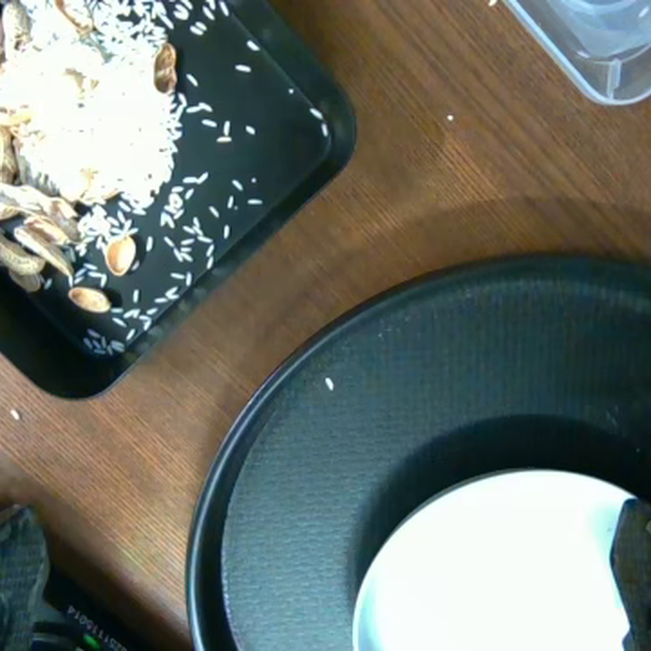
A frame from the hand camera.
Distance from the end of the fingers to the black tray near <572, 364>, please. I need it in millimeters.
Answer:
249 millimeters
